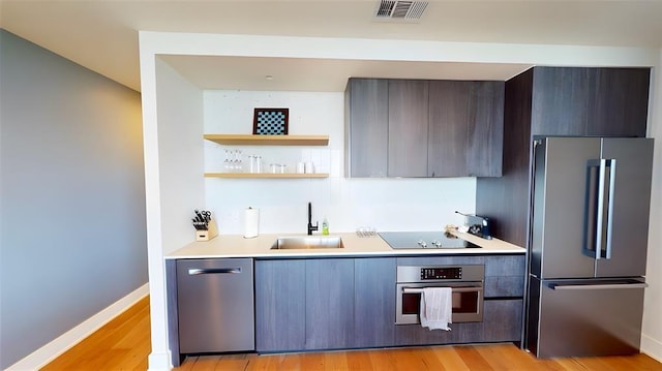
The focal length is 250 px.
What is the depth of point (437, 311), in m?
1.952
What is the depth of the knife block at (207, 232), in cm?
234.3
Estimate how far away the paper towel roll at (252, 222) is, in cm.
248.0
